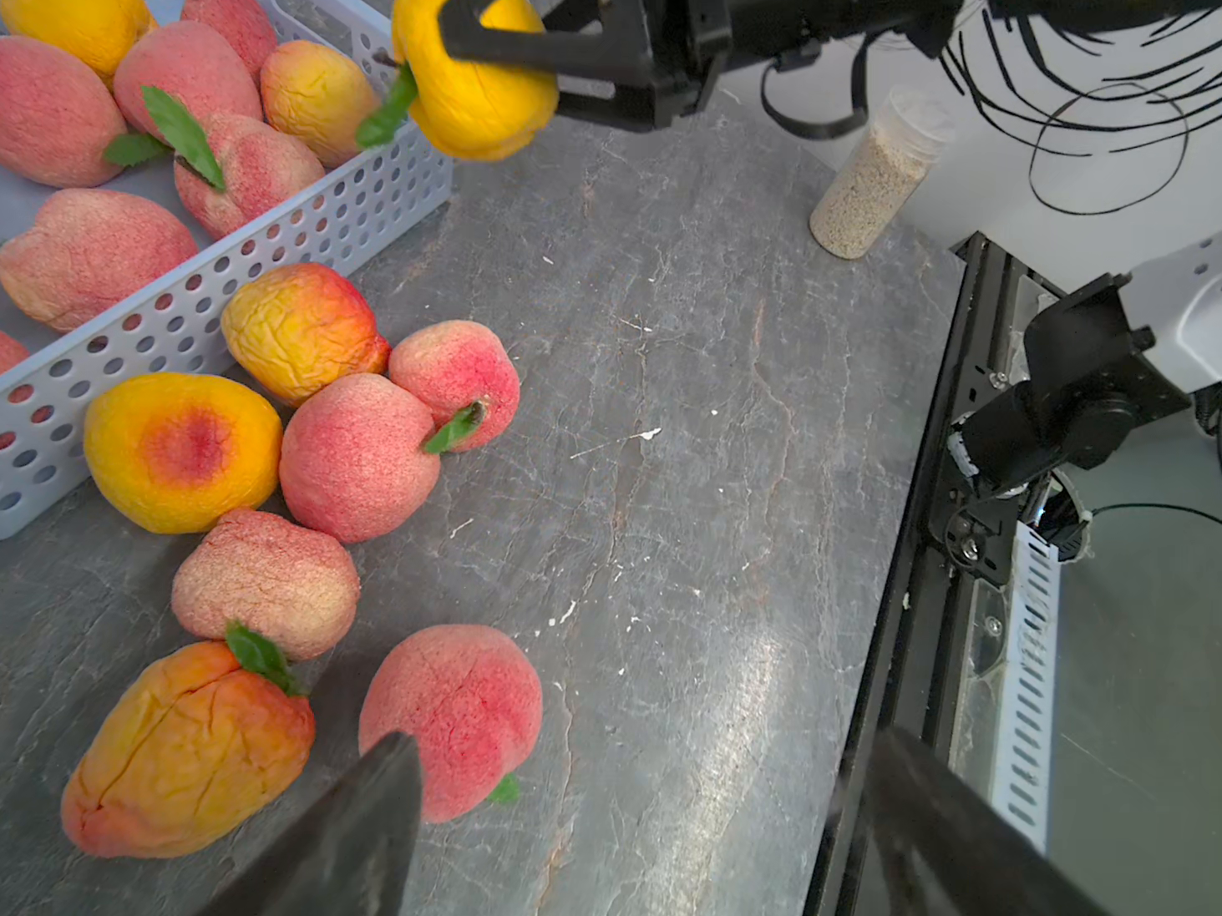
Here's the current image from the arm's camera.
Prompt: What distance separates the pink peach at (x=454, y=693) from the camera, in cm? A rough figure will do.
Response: Somewhere near 21 cm.

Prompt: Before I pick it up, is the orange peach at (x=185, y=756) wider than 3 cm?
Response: Yes

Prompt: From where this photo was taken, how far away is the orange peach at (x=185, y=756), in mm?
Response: I'd say 194 mm.

